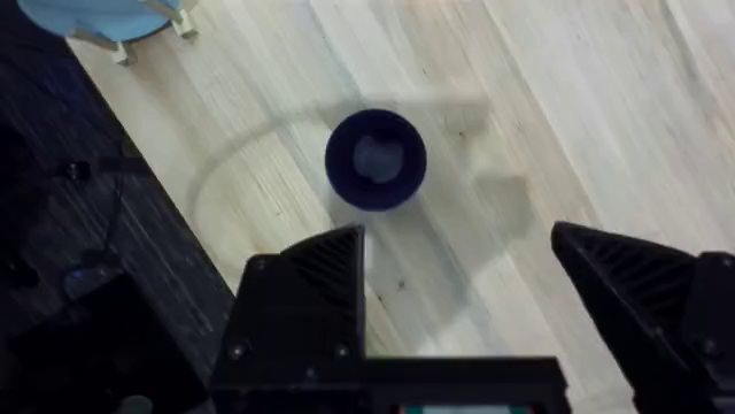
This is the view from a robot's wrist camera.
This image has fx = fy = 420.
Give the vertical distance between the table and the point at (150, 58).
It's 0 mm up.
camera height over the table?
The camera is at 414 mm.
